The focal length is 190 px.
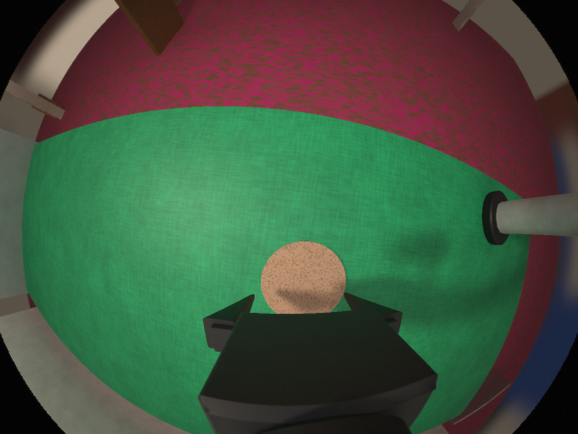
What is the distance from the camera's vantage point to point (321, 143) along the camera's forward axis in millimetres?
202

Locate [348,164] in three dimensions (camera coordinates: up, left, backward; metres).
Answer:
(0.058, -0.065, -0.200)

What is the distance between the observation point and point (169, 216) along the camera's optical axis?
0.653 feet

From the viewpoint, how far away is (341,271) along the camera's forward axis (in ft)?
0.626

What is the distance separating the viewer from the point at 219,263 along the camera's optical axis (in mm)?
196

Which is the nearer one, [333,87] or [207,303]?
[207,303]

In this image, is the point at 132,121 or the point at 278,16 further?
the point at 278,16

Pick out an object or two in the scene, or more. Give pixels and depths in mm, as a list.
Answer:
- coaster [302,278]: 191 mm

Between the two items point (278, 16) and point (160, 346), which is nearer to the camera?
point (160, 346)

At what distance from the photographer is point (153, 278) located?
196 mm

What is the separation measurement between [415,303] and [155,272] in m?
0.330

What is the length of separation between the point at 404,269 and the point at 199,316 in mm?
250

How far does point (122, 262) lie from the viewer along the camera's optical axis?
0.645 feet

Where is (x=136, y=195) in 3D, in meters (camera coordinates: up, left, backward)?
(0.028, 0.202, -0.201)

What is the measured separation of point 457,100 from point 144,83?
231.8 centimetres

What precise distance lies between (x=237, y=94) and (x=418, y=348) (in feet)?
3.857

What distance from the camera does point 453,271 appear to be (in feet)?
0.633

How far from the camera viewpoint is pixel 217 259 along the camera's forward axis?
0.196m
